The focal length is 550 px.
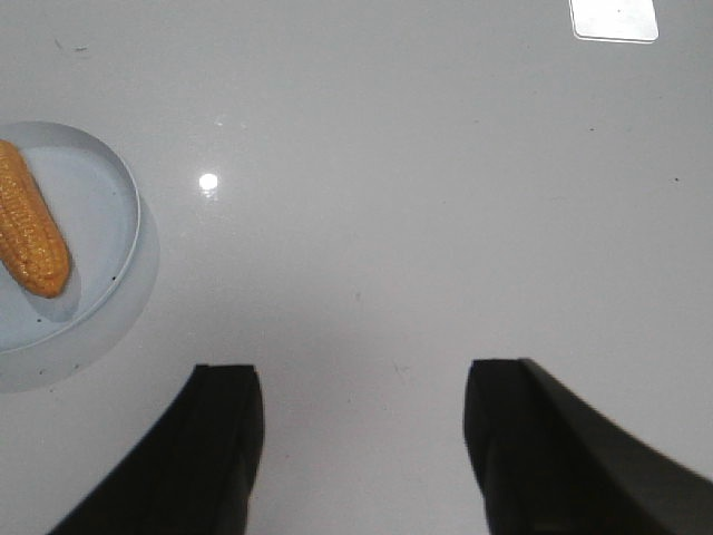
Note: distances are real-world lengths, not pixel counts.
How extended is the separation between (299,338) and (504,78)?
0.293 meters

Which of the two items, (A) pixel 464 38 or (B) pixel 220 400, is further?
(A) pixel 464 38

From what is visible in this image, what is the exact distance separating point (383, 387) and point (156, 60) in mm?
341

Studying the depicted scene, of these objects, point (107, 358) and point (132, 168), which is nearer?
point (107, 358)

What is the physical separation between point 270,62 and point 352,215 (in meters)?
0.166

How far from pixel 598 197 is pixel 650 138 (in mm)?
79

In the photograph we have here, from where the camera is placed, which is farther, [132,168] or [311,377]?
[132,168]

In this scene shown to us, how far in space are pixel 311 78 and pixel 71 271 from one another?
250mm

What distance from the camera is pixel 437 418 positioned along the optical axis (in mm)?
374

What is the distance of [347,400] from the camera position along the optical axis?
1.235ft

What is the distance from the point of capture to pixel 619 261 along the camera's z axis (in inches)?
16.72

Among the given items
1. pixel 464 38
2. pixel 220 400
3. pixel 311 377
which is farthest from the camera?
pixel 464 38

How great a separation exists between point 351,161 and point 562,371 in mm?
227

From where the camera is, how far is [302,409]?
37.3 cm

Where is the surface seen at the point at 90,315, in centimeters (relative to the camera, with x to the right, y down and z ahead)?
(-18.6, 4.4, 39.3)

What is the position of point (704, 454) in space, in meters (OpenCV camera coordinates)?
(0.237, 0.134, 0.372)

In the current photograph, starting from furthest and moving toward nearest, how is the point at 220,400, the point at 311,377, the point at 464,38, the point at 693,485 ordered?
the point at 464,38 > the point at 311,377 > the point at 220,400 > the point at 693,485

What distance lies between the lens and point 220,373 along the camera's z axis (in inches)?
4.13

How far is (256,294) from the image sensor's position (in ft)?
1.323

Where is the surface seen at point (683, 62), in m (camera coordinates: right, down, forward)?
(0.302, -0.175, 0.505)

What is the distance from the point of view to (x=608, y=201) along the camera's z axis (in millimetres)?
445

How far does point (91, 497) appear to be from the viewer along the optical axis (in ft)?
0.247

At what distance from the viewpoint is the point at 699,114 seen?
0.482 m
